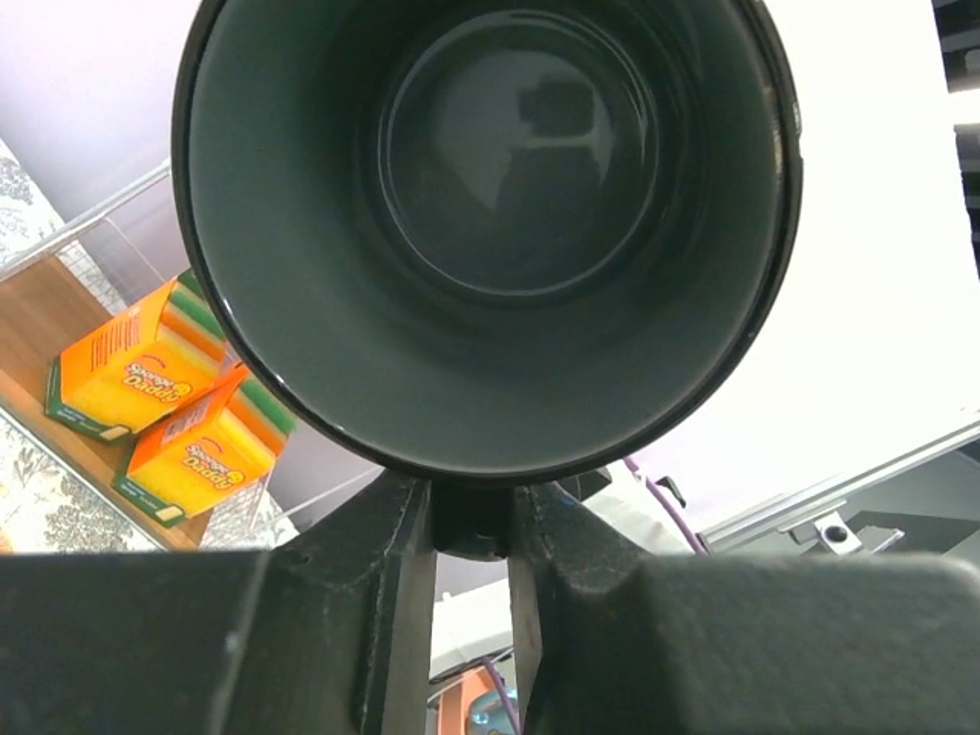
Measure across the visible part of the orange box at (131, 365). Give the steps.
True size ≈ 9.2 cm
Edge pixels: (107, 324), (162, 416)
Size in pixels = √((162 - 107)² + (416 - 324)²) = 107 px
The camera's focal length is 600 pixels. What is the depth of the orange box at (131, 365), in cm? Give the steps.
Distance from the camera = focal length × true size / size in pixels = 600 × 9.2 / 107 = 51.6 cm
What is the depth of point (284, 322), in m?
0.11
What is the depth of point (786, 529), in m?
0.84
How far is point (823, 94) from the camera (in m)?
0.69
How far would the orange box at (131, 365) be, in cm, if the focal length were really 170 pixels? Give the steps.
Distance from the camera = focal length × true size / size in pixels = 170 × 9.2 / 107 = 14.6 cm
